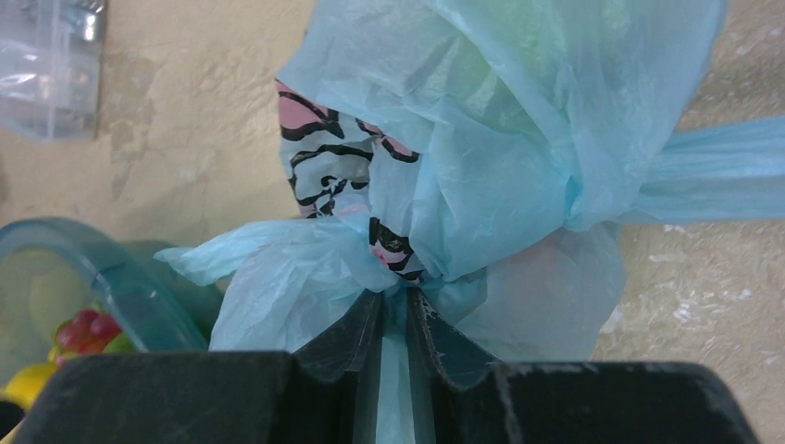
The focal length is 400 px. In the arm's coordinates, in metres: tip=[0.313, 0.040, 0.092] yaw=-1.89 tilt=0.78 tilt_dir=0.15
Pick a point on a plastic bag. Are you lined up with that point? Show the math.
Plastic bag: pixel (500, 139)
Spot straight below the gripper: (455, 258)
Offset right in the picture ≈ 0.037 m
Offset up in the picture ≈ 0.056 m
Picture right, in the arm's axes = (cos(yaw), sin(yaw)) = (cos(-1.89), sin(-1.89)) = (-0.314, -0.949)
Picture up, in the arm's axes = (-sin(yaw), cos(yaw)) = (0.949, -0.314)
Move = offset right × picture right + offset up × picture up = 0.037 × (-0.314, -0.949) + 0.056 × (0.949, -0.314) = (0.042, -0.053) m
Target = tip + move = (0.313, 0.040) + (0.042, -0.053) = (0.355, -0.013) m
Length of the move = √(0.042² + (-0.053)²) = 0.068 m
Lined up (within 0.02 m)? 0.068 ≥ 0.02, so no
